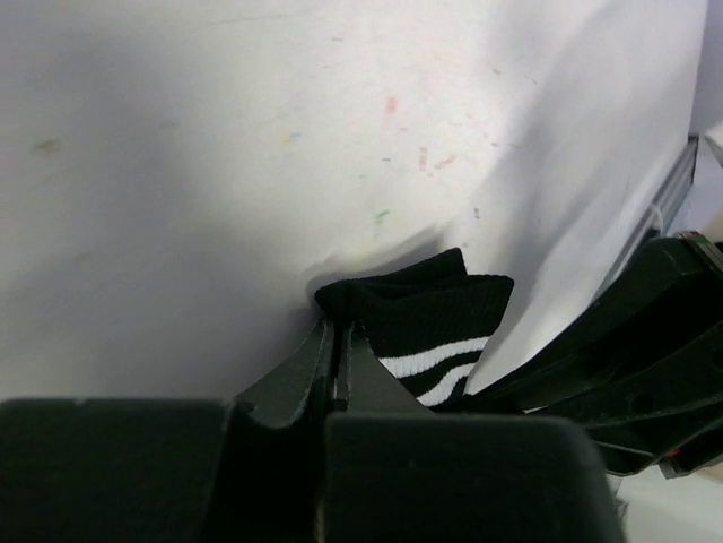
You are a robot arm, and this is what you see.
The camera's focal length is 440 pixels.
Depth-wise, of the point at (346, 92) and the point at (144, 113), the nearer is the point at (144, 113).
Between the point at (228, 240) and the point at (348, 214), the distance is 4.6 centimetres.
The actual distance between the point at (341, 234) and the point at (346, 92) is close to 4.6 centimetres.
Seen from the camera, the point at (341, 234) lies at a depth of 15.2 centimetres.
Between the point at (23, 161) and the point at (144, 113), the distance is 2.6 centimetres.
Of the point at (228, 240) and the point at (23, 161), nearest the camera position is the point at (23, 161).
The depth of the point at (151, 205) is 10.5 centimetres.
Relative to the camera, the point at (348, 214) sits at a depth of 15.2 centimetres.
